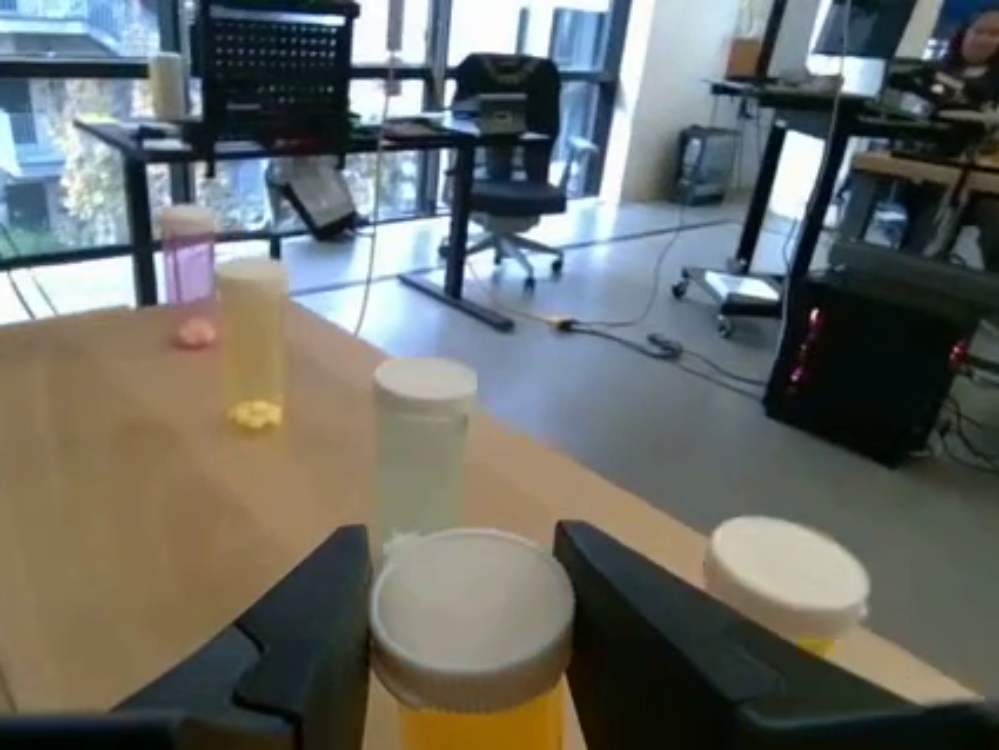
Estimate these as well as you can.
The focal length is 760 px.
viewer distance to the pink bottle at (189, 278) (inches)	13.5
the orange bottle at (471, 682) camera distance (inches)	3.3
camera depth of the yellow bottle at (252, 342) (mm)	268
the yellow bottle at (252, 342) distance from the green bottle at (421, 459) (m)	0.102
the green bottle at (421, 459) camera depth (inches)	7.6
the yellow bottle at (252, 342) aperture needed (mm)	23
